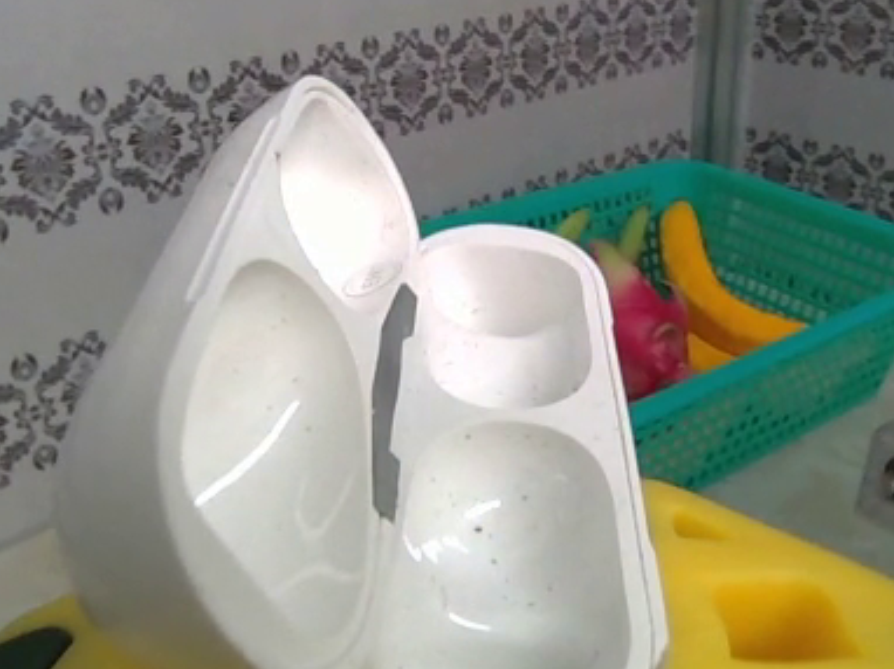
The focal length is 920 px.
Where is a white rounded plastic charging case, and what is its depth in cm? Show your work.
Location: (352, 454)
Edges: (132, 315), (660, 603)
Apparent size = √((660 - 132)² + (603 - 315)²) = 601 px
Actual size ≈ 4.0 cm
Distance from the camera = focal length · actual size / apparent size = 920 · 4.0 / 601 = 6.1 cm
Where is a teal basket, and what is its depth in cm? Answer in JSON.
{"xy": [810, 260], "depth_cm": 65.5}
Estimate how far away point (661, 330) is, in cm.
52.6
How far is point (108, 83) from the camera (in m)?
0.479
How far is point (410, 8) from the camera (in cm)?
60.3
